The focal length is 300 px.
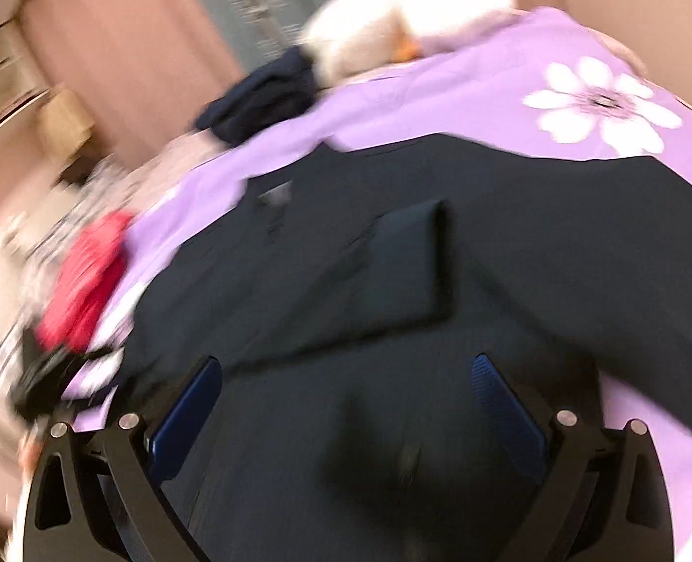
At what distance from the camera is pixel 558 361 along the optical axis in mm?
129

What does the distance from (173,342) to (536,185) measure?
0.411m

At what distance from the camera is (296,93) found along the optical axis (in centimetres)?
46.9

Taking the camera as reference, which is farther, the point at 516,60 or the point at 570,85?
the point at 516,60

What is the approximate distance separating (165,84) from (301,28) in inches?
26.73

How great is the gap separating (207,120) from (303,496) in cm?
68.2

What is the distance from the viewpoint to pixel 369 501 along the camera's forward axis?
0.133 meters

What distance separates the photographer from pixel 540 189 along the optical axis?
192 mm

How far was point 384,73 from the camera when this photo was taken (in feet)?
1.473

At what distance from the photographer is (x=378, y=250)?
0.236 metres

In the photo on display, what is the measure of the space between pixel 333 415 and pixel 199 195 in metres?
0.587

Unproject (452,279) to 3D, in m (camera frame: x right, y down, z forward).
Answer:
(0.071, -0.001, 0.190)

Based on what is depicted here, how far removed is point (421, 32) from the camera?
0.369m

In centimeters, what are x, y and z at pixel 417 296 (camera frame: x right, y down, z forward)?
(4.5, 1.0, 18.7)

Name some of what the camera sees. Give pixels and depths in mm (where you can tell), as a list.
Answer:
- white plush toy [401,22]: 398 mm
- red cloth [85,280]
- sheet [451,99]: 384 mm

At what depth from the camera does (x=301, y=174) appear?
413mm

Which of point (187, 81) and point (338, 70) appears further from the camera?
point (187, 81)

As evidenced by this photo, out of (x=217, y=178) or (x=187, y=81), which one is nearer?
(x=217, y=178)
